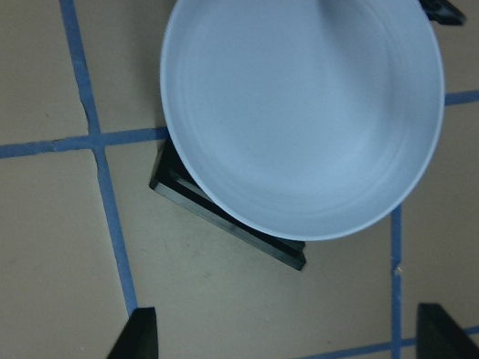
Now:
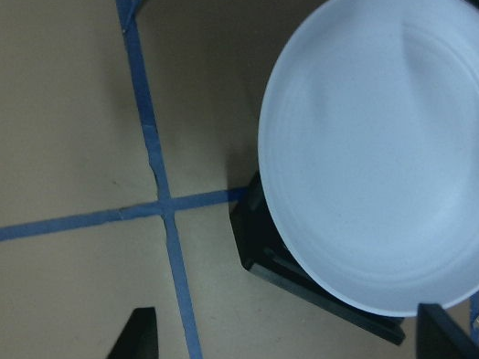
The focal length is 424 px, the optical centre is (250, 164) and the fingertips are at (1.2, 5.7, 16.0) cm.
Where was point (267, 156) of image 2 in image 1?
[173, 86]
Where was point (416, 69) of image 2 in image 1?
[329, 16]
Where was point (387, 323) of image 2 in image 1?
[291, 252]
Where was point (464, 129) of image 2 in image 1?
[376, 77]
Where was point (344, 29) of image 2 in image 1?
out of view
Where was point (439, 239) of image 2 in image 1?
[347, 177]
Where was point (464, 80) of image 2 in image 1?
[376, 30]
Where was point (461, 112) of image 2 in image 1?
[372, 61]
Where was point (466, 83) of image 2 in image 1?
[378, 33]
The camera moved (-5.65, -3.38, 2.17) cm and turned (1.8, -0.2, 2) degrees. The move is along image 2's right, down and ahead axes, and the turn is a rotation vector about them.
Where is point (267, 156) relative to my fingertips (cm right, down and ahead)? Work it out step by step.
In image 1: (173, 86)
Lens distortion: small
Corrected for the turn = (173, 86) rotated by (-1.8, 0.2, -2) degrees = (172, 102)
Shift in x = 172 - 267 = -95 px
Pixels from centre = 172 - 250 = -78 px
Depth = (focal length × move right - pixels from centre × move ahead) / shift = (424 × (-5.65) - (-78) × 2.17) / (-95) = (-2395.6 - (-169.26)) / (-95) = -2226.34 / (-95) = 23.4 cm
Right of the camera = (x - centre x) × depth / focal length = (267 - 250) × 23.4 / 424 = 0.9 cm
Down from the camera = (y - centre y) × depth / focal length = (156 - 164) × 23.4 / 424 = -0.4 cm
From the fingertips = (right, down, depth) - fingertips = (0.9, -0.4, 23.4) - (1.2, 5.7, 16.0) = (-0.3, -6.1, 7.4) cm
Between the fingers? no
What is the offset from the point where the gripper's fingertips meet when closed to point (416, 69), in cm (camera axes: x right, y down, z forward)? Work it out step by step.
In image 1: (329, 16)
Lens distortion: small
Corrected for the turn = (329, 16) rotated by (-1.8, 0.2, -2) degrees = (325, 28)
Shift in x = 325 - 416 = -91 px
Pixels from centre = 325 - 250 = 75 px
Depth = (focal length × move right - pixels from centre × move ahead) / shift = (424 × (-5.65) - 75 × 2.17) / (-91) = (-2395.6 - 162.75) / (-91) = -2558.35 / (-91) = 28.1 cm
Right of the camera = (x - centre x) × depth / focal length = (416 - 250) × 28.1 / 424 = 11.0 cm
Down from the camera = (y - centre y) × depth / focal length = (69 - 164) × 28.1 / 424 = -6.3 cm
From the fingertips = (right, down, depth) - fingertips = (11.0, -6.3, 28.1) - (1.2, 5.7, 16.0) = (9.8, -12.0, 12.1) cm
Between the fingers? no
